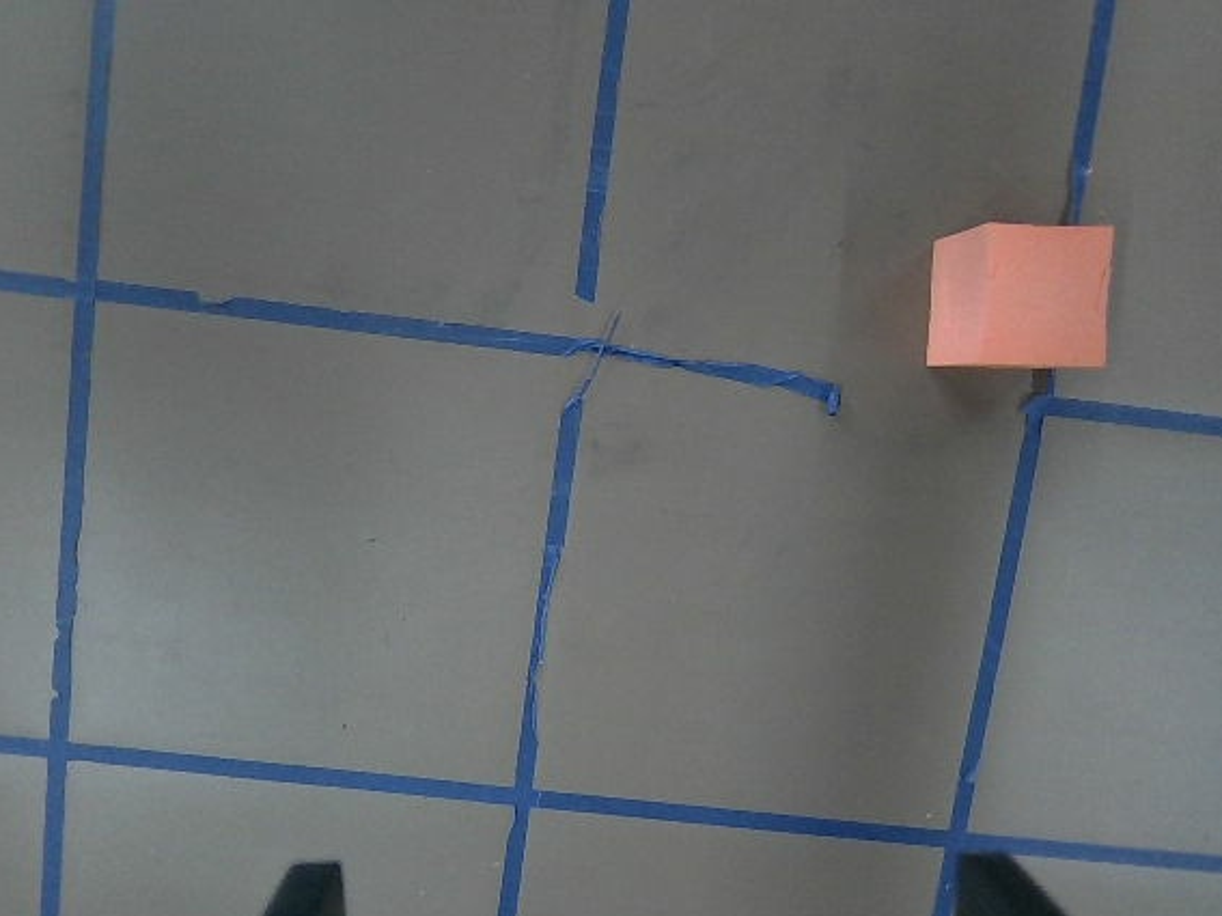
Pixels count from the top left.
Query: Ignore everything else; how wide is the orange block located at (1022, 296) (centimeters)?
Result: Approx. 8.0 cm
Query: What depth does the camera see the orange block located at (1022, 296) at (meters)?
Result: Approx. 0.443 m
